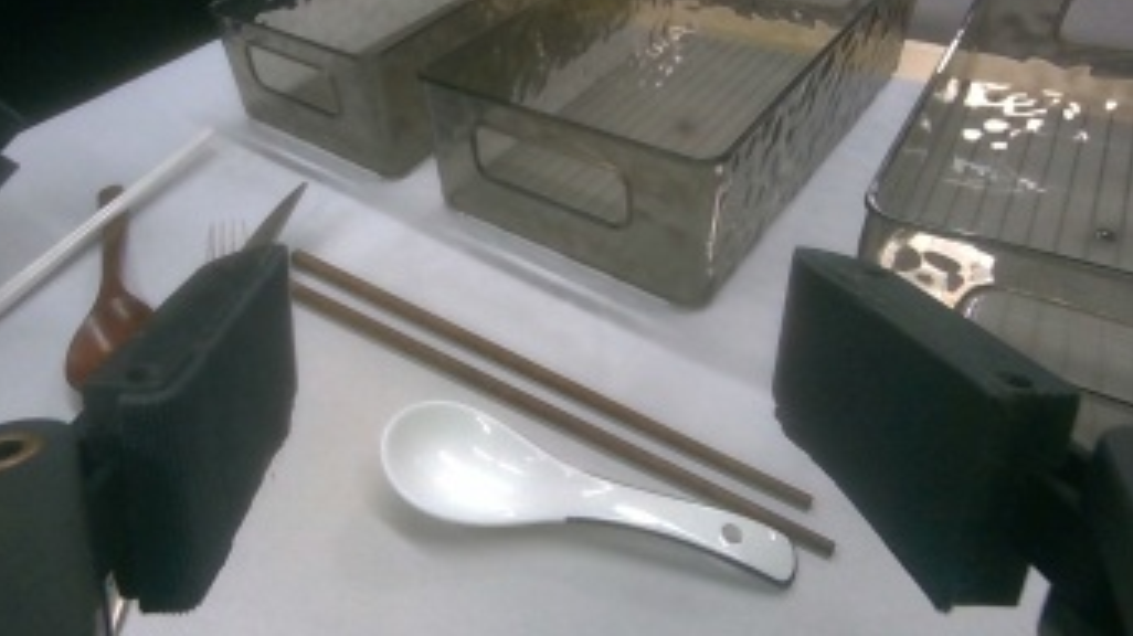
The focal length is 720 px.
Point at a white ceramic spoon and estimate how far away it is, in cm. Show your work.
Pixel: (498, 478)
Opposite edges: (383, 444), (791, 547)
Size in pixels = sqrt((791 - 383)^2 + (547 - 444)^2) = 421 px
Real size ≈ 13.3 cm
Depth = focal length * real size / size in pixels = 720 * 13.3 / 421 = 22.7 cm
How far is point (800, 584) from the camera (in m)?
0.216
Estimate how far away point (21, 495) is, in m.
0.058
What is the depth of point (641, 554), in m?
0.229
